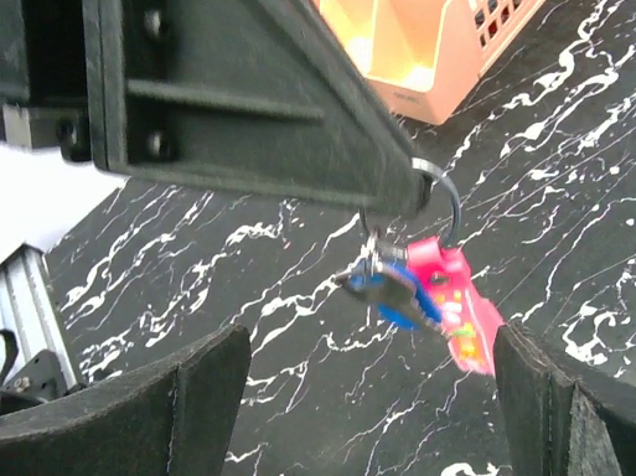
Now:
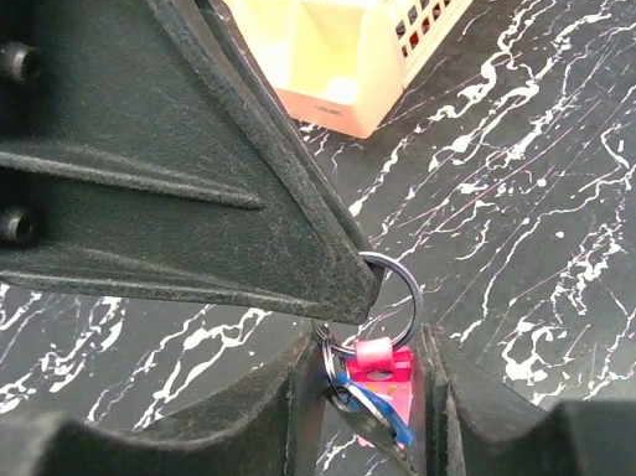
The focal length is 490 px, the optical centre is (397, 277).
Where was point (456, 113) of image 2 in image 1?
[531, 101]
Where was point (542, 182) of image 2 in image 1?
[615, 170]
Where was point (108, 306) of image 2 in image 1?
[197, 274]
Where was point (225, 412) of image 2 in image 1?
on the gripper
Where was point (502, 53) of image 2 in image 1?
[582, 41]
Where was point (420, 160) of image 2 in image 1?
[493, 146]
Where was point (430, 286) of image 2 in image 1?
[495, 268]
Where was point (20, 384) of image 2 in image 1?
[121, 338]
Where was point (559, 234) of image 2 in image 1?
[629, 222]
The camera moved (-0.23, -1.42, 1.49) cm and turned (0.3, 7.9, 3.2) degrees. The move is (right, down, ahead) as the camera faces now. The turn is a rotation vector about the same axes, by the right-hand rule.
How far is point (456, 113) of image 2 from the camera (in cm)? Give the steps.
Same point in image 1: (531, 101)
Lens distortion: small
Without the rotation = (531, 101) rotated by (-0.3, -7.9, -3.2) degrees = (451, 103)
Disparity in y = 103 - 113 = -10 px
Pixels from centre = 103 - 277 = -174 px
Depth = (focal length · move down - pixels from centre · move ahead) / disparity = (490 · (-1.42) - (-174) · 1.49) / (-10) = (-695.8 - (-259.26)) / (-10) = -436.54 / (-10) = 43.7 cm
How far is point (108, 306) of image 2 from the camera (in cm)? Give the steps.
Same point in image 1: (197, 274)
Lens distortion: small
Without the rotation = (197, 274) rotated by (-0.3, -7.9, -3.2) degrees = (113, 290)
Disparity in y = 290 - 306 = -16 px
Pixels from centre = 290 - 277 = 13 px
Depth = (focal length · move down - pixels from centre · move ahead) / disparity = (490 · (-1.42) - 13 · 1.49) / (-16) = (-695.8 - 19.37) / (-16) = -715.17 / (-16) = 44.7 cm
